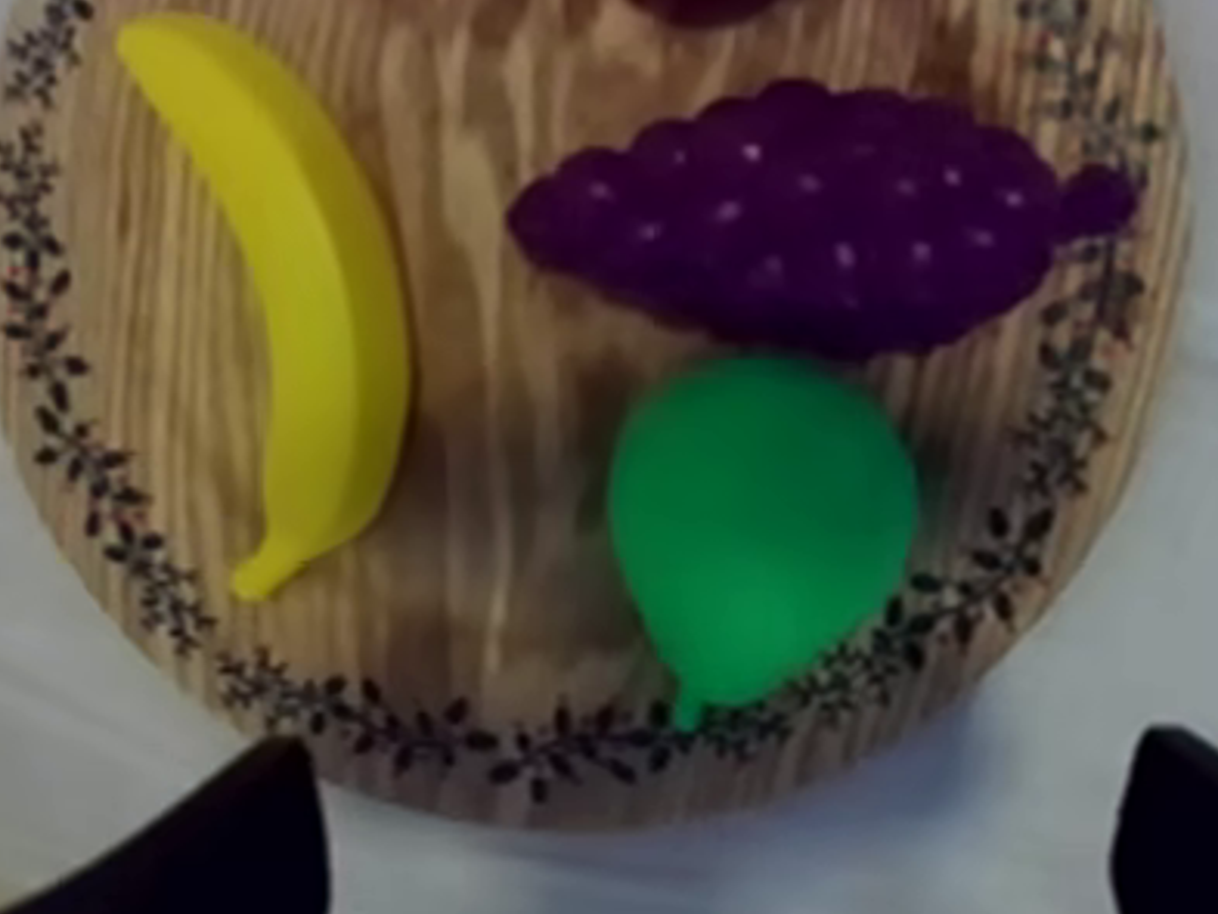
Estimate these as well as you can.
- From the viewpoint of someone looking back toward the camera, is the pear left of the banana?
(A) no
(B) yes
- (B)
- Would the left-right distance between the banana and the grapes @ (798, 212) start shrinking if the banana rolled toward the right of the picture?
(A) yes
(B) no
- (A)
- With y measured upward from the image's bottom edge, which of the grapes @ (798, 212) or the pear comes first when sorting by y ascending?
(A) the pear
(B) the grapes
- (A)
